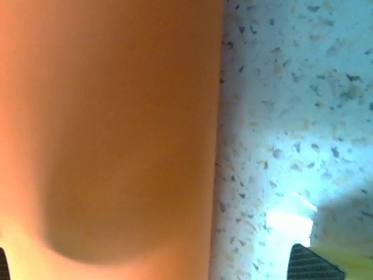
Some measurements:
Relative to my fingertips, how far to the side is the paper at (68, 92) (m)? Roughly is fine. Positive means left.
Answer:
+0.02
On the wrist camera, does the arm need to shift up or down to be pointed dead at the paper at (68, 92)?
Answer:
up
Could you estimate how far the paper at (68, 92) is from the camera (m)? Roughly is fine.
Answer:
0.09
